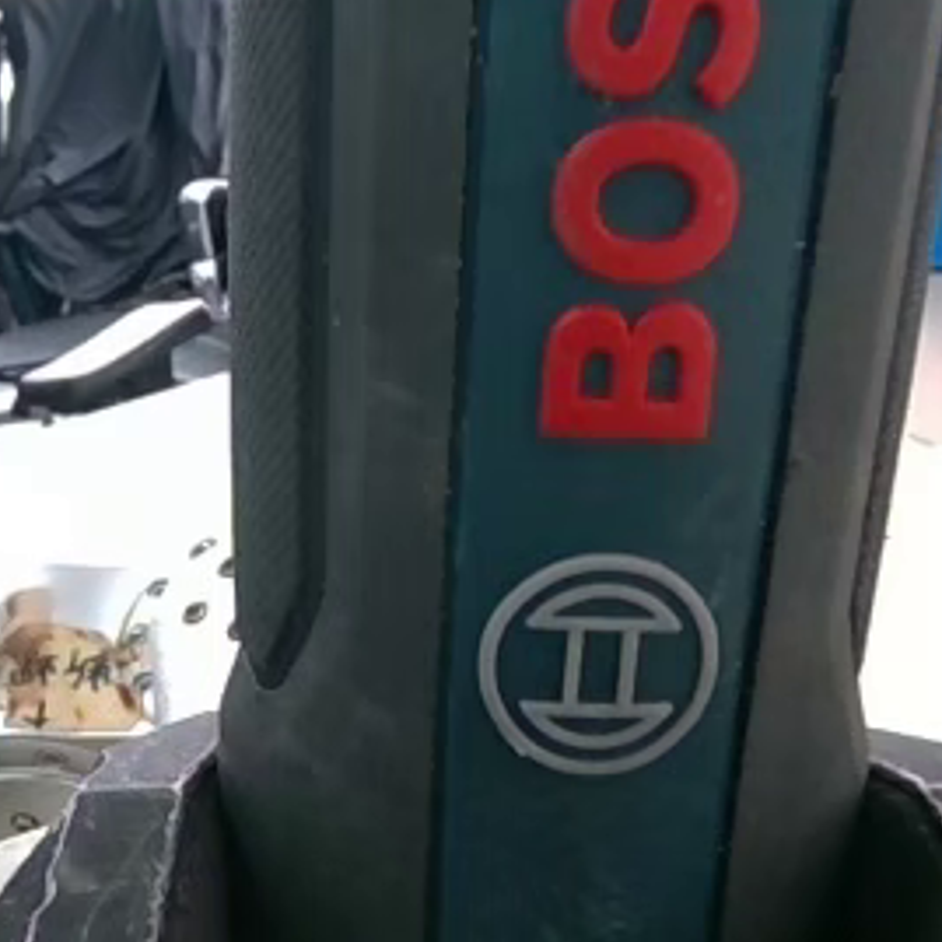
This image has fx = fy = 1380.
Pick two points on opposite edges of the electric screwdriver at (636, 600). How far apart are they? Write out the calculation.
Physical size ~ 3.1 cm
Endpoints: (241, 594), (868, 604)
Apparent size = sqrt((868 - 241)**2 + (604 - 594)**2) = 627 px
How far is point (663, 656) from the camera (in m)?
0.065
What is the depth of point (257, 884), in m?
0.075
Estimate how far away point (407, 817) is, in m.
0.068
